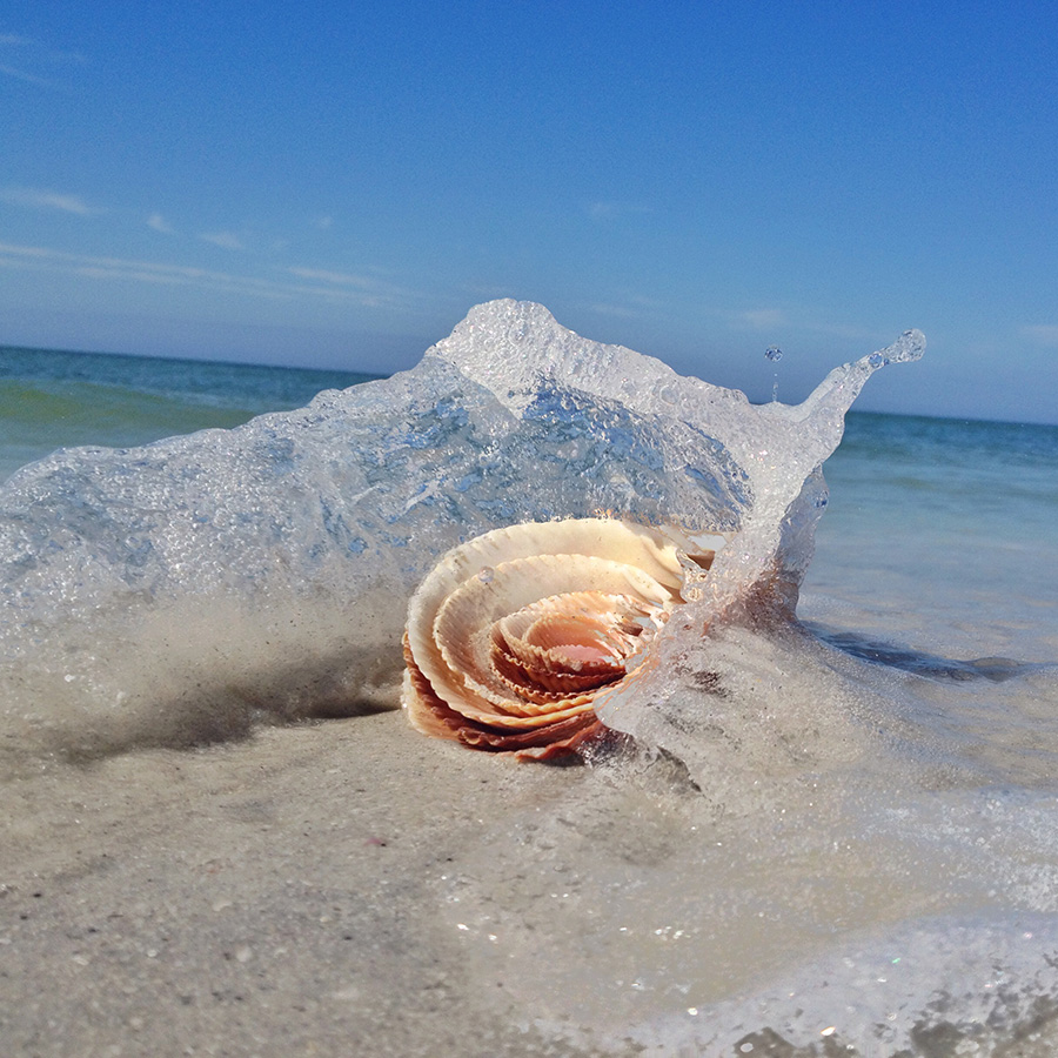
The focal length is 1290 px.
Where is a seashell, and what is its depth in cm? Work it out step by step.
Pixel: (541, 628)
Edge pixels: (404, 710), (715, 535)
Size in the image = √((715 - 404)² + (710 - 535)²) = 357 px
Actual size ≈ 8.5 cm
Distance = focal length · actual size / size in the image = 1290 · 8.5 / 357 = 30.7 cm
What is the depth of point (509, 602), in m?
0.314
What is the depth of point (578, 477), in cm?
37.7
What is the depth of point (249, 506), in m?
0.340
